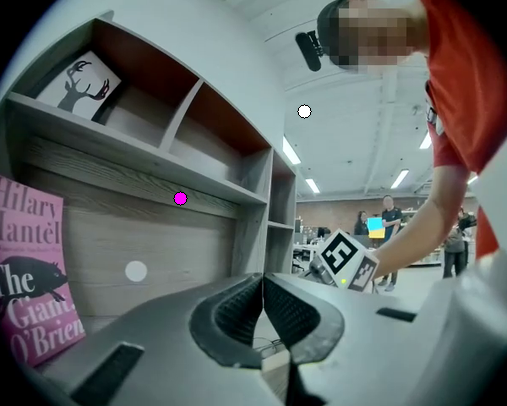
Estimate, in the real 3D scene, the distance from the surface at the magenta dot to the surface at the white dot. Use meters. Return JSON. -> {"estimate_m": 2.432}
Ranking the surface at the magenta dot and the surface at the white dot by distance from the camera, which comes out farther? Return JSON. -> {"estimate": "surface at the white dot"}
